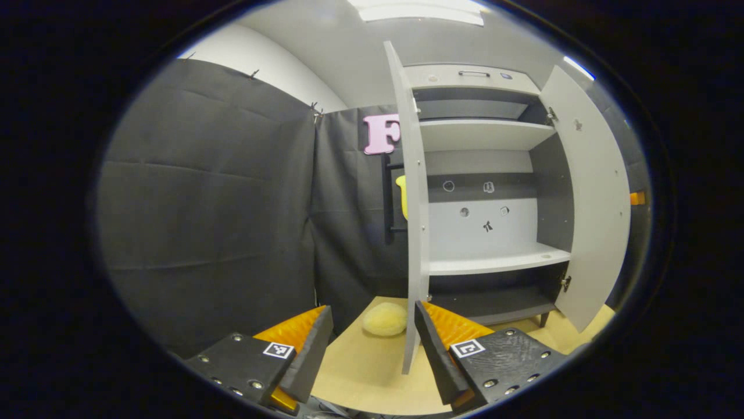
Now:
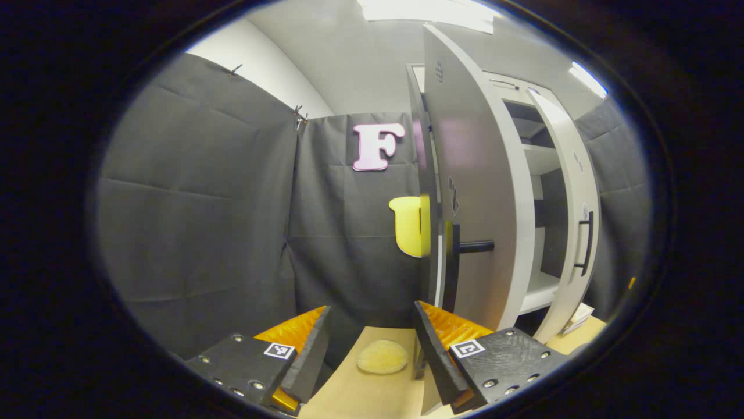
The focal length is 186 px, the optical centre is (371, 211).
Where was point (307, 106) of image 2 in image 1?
[322, 102]
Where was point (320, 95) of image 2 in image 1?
[333, 91]
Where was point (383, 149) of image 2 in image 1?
[389, 136]
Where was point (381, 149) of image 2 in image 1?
[388, 135]
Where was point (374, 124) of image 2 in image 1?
[381, 115]
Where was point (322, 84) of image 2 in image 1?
[332, 77]
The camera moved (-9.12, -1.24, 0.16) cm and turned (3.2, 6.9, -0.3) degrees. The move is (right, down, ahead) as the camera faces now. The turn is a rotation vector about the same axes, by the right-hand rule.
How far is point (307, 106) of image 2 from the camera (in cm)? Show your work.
In image 1: (322, 102)
Lens distortion: too large to triangulate
Estimated depth: about 194.8 cm
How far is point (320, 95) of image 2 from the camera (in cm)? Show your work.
In image 1: (333, 91)
Lens distortion: too large to triangulate
Estimated depth: about 229.0 cm
